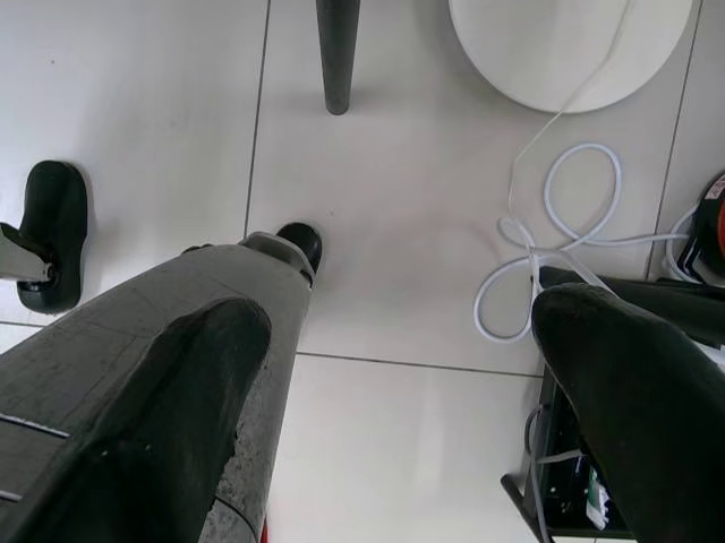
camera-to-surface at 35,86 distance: 56.7 cm.
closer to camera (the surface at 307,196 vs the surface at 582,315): The surface at 582,315.
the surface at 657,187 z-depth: 64.1 cm.
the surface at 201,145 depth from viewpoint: 57.8 cm.
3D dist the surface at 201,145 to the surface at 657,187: 62.5 cm.
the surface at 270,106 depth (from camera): 58.4 cm.
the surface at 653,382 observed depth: 6.8 cm.
